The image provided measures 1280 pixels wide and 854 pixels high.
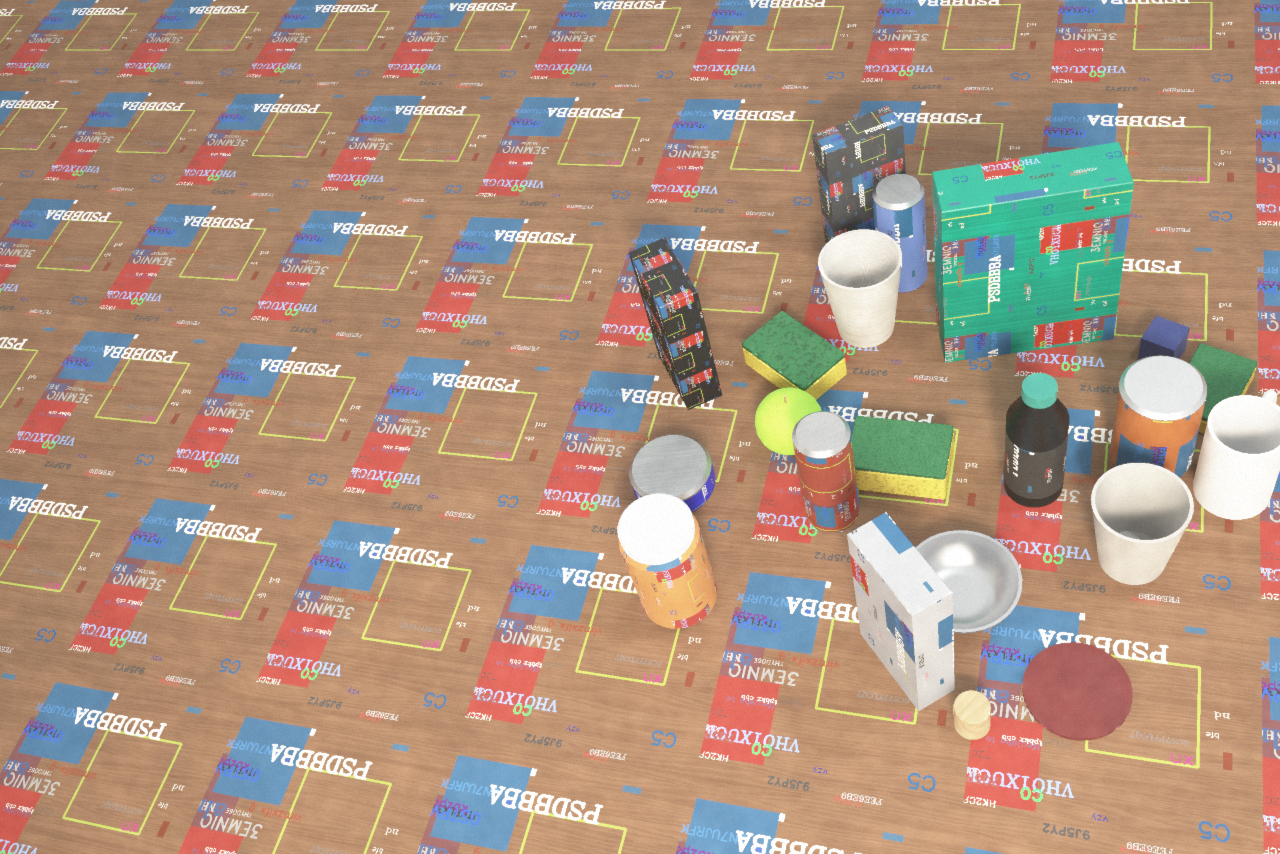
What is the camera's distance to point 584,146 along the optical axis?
5.582 feet

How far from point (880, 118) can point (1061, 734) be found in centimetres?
65.0

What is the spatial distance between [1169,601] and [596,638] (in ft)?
1.720

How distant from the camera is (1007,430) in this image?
3.912ft

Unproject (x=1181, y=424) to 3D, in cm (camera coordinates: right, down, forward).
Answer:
(48.0, -0.2, 116.2)

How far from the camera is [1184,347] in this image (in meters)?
1.318

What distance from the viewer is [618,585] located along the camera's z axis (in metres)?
1.291

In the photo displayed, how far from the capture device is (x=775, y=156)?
5.309 feet

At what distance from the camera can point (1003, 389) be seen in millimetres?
1341

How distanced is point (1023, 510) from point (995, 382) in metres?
0.158

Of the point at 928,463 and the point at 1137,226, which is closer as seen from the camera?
the point at 928,463

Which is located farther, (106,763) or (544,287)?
(544,287)

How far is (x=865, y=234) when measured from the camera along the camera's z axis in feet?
4.489

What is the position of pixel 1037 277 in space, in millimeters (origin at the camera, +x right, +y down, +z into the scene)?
(387, -146, 1275)

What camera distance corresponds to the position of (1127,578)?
117.5cm

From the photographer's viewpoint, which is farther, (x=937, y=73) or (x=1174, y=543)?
(x=937, y=73)

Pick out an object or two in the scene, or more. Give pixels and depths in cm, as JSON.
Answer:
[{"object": "bottle", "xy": [1036, 443], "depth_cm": 117.0}]

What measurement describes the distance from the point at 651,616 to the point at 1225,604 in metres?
0.514
